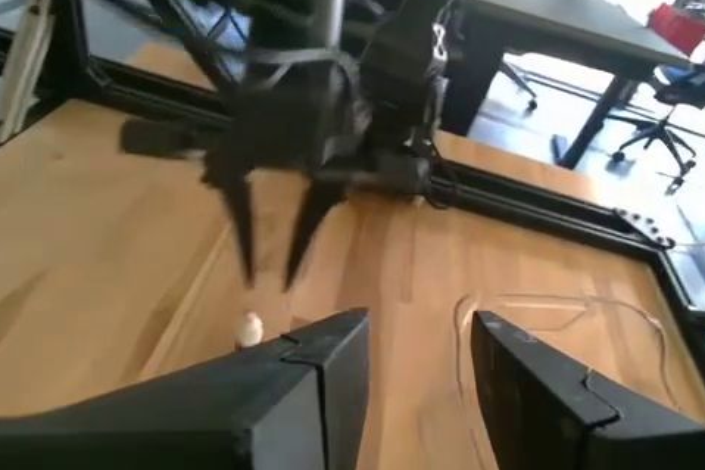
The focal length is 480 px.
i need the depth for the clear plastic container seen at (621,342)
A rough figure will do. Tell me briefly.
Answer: Close to 48 cm.
